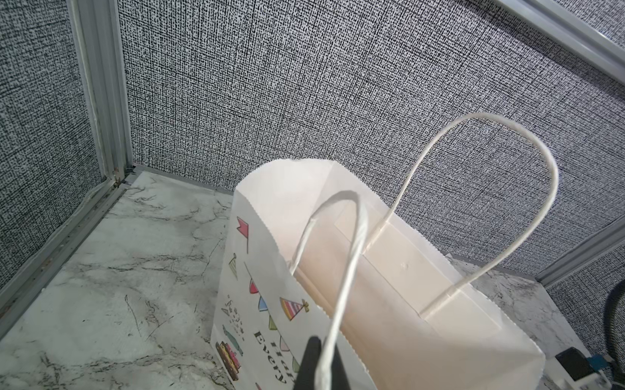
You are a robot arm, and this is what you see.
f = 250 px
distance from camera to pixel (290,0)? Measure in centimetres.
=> 36.1
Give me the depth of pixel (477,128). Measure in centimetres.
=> 48.0
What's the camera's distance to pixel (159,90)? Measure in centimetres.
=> 43.4
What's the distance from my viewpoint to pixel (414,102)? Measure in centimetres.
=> 45.0
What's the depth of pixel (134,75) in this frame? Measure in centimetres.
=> 41.8
